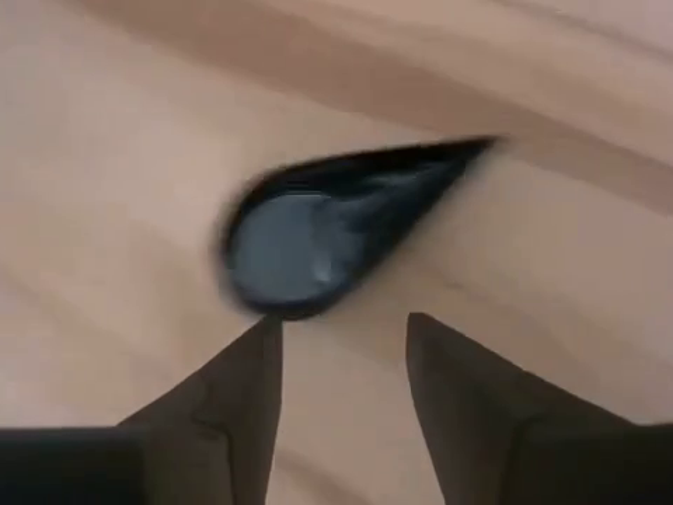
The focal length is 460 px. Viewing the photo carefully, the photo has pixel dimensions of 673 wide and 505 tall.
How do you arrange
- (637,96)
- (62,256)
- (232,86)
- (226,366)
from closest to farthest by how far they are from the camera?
(226,366) < (637,96) < (232,86) < (62,256)

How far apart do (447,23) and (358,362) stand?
116 millimetres

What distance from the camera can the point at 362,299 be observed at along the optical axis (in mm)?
159

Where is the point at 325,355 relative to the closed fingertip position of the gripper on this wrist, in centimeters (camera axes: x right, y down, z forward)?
(-0.7, 1.7, 5.2)

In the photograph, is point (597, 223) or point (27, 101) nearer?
point (597, 223)

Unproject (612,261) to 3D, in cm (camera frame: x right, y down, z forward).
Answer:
(8.1, 0.3, 14.0)

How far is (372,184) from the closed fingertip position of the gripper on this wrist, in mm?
62

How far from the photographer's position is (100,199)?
18.4 cm

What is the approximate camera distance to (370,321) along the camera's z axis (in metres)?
0.158

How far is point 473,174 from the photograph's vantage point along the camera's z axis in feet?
0.490

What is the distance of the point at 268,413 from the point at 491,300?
9.1 centimetres

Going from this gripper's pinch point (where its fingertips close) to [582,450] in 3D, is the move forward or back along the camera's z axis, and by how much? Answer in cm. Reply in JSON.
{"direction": "back", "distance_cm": 5.8}

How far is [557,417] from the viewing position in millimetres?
63

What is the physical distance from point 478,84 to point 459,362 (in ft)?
0.336

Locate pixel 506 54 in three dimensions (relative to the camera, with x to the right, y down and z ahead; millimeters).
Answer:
(53, -62, 147)

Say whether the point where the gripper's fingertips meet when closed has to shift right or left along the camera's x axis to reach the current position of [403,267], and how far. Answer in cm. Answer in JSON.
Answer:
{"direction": "right", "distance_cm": 1.9}

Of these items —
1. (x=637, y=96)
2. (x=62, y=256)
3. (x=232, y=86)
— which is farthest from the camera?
(x=62, y=256)

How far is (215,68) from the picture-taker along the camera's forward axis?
0.560ft

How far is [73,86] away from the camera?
0.187 meters

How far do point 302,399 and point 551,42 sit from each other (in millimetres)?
142

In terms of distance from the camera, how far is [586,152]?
142mm

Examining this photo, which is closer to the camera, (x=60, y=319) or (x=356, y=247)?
(x=356, y=247)

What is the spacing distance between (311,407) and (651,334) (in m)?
0.108

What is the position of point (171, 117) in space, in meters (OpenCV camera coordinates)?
(-0.065, -0.053, 0.175)

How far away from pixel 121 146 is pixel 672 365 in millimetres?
205

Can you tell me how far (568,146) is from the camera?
0.143 meters

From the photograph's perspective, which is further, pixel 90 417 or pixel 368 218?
pixel 90 417
